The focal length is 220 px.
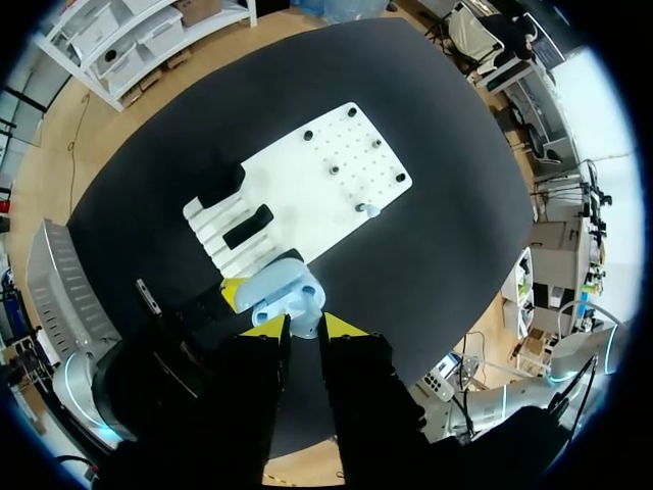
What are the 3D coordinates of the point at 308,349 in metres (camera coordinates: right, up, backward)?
(-0.007, -0.162, -0.284)

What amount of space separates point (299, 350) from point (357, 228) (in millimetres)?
194

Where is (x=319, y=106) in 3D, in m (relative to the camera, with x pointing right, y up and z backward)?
(0.009, 0.196, -0.280)

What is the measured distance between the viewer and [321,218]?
0.277 m

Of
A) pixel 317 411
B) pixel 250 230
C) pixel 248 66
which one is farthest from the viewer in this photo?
pixel 317 411

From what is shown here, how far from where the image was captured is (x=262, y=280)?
114 millimetres

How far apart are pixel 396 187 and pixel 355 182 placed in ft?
0.209

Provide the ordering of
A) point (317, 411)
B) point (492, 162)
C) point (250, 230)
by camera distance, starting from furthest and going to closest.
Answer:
point (492, 162) → point (317, 411) → point (250, 230)

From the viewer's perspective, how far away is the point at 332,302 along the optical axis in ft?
0.944

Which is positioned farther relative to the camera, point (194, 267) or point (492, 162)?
point (492, 162)

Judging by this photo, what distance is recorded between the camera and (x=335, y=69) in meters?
0.282

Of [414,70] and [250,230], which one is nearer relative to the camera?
[250,230]

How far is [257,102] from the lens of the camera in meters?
0.268

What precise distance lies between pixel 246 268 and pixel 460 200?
36.7 cm

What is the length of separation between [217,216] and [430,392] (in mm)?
627

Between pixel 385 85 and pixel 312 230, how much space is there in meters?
0.289

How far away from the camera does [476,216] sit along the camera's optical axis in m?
0.324

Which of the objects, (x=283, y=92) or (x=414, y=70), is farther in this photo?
(x=414, y=70)

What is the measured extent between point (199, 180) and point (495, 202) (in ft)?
1.796

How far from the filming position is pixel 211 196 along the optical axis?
0.231 metres

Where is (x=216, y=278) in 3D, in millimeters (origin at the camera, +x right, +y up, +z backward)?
(-129, -53, -265)

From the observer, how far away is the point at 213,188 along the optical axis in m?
0.231

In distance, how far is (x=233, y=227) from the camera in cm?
26.1
